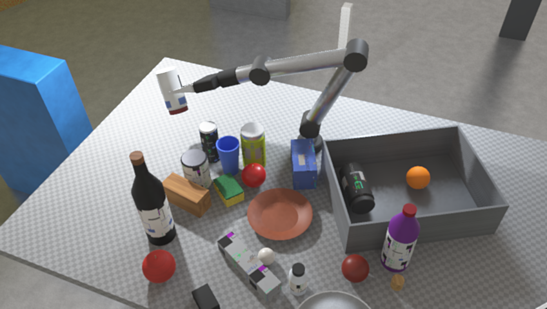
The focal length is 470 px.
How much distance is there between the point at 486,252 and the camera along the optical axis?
1186mm

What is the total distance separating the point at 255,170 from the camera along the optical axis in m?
1.31

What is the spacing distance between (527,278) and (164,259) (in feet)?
2.87

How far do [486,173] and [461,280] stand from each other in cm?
28.8

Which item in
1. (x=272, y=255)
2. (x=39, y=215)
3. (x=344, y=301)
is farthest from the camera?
(x=39, y=215)

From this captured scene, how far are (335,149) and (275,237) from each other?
0.32m

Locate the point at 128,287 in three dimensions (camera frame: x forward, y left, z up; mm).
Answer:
(1139, 354, -325)

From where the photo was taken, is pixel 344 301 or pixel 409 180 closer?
pixel 344 301

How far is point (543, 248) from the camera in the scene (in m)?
1.19

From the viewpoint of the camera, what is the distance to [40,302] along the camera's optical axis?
1969 mm

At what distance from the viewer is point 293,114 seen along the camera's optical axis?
1580 millimetres

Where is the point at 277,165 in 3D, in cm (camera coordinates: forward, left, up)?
(141.4, -1.3, -3.4)

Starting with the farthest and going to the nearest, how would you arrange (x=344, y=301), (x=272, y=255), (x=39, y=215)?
1. (x=39, y=215)
2. (x=272, y=255)
3. (x=344, y=301)

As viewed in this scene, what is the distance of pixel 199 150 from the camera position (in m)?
1.31

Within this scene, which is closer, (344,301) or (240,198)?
(344,301)

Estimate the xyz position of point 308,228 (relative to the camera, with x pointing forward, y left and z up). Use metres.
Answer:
(1.249, -0.092, -0.199)

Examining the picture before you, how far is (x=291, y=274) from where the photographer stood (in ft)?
3.52

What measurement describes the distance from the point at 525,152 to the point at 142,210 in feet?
3.73

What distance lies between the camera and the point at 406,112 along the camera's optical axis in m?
1.57

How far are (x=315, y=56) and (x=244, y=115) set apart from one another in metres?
0.43

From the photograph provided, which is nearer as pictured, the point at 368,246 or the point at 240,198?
the point at 368,246

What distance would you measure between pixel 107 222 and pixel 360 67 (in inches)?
31.26

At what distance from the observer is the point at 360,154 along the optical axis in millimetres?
1373
